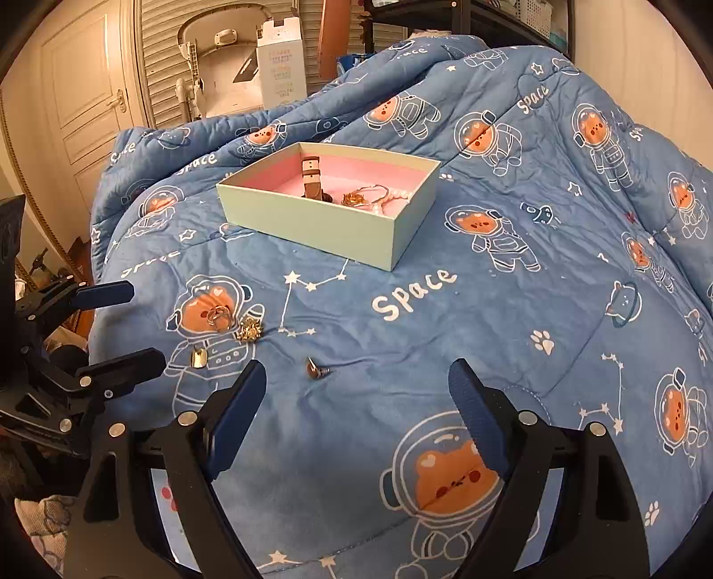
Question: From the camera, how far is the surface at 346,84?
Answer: 14.1 in

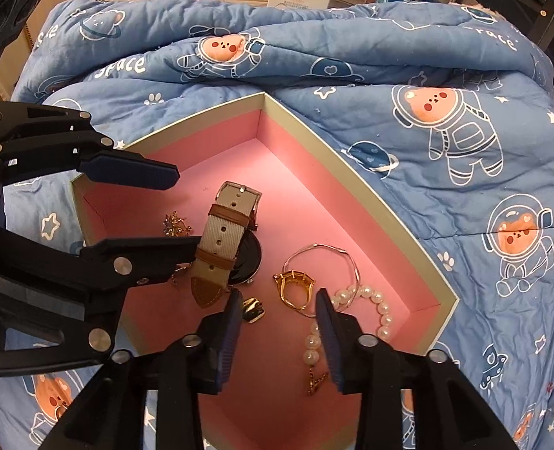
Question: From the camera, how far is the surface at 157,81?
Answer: 7.7 in

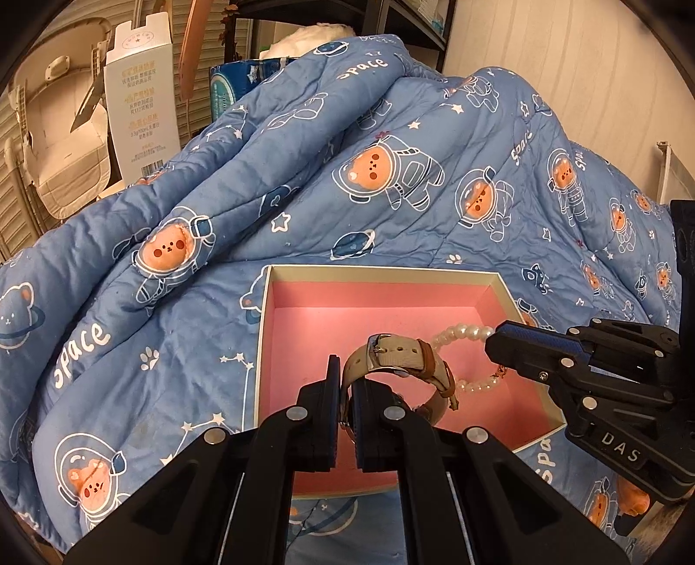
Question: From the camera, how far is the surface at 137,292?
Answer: 6.1 in

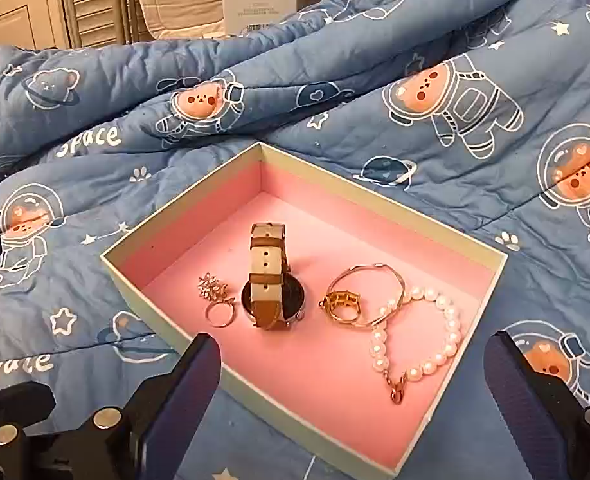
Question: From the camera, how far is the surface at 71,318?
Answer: 9.4 in

